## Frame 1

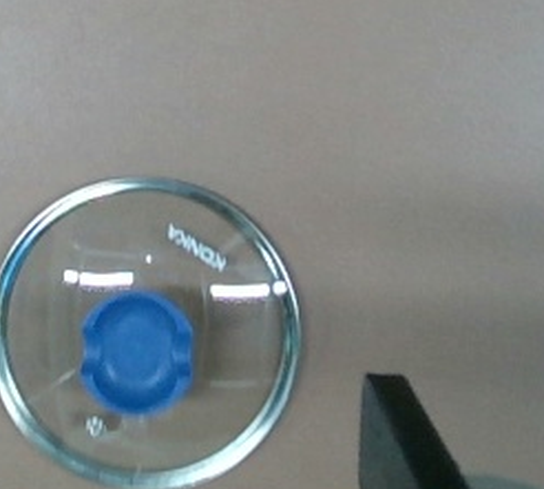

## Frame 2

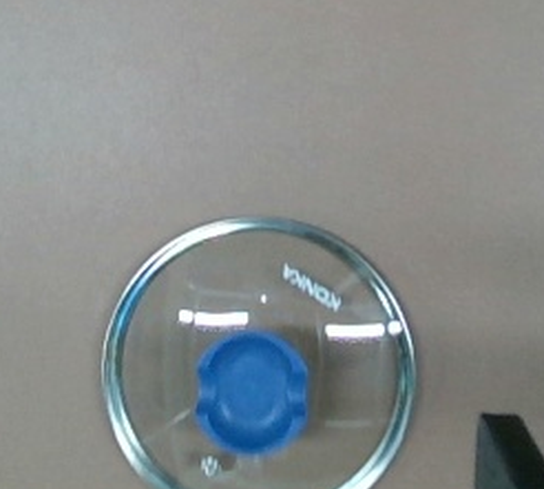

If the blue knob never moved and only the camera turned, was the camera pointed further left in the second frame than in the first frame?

yes

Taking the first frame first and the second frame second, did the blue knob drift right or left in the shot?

right

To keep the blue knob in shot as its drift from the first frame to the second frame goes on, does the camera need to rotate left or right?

right

